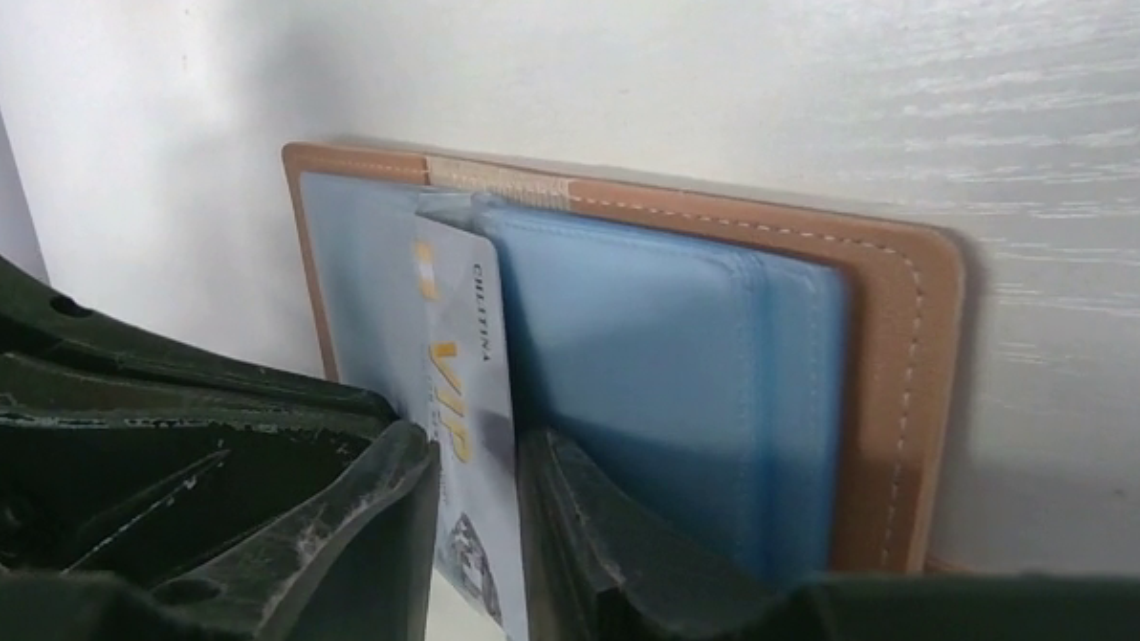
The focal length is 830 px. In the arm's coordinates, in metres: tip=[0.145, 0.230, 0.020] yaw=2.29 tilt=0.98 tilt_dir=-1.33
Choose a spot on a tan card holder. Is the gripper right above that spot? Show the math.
Tan card holder: pixel (901, 265)
Going straight down, the gripper lands at: (505, 427)
Gap right in the picture ≈ 0.059 m
Gap up in the picture ≈ 0.051 m
Picture right, in the arm's axes = (cos(yaw), sin(yaw)) = (cos(2.29), sin(2.29)) = (-0.659, 0.752)
Picture up, in the arm's axes = (-sin(yaw), cos(yaw)) = (-0.752, -0.659)
Move = gap right * picture right + gap up * picture up = 0.059 * (-0.659, 0.752) + 0.051 * (-0.752, -0.659) = (-0.077, 0.011) m
New position = tip + move = (0.145, 0.230) + (-0.077, 0.011) = (0.068, 0.241) m
Distance to move = sqrt((-0.077)^2 + 0.011^2) = 0.078 m
Lined up (within 0.02 m)? 0.078 >= 0.02, so no
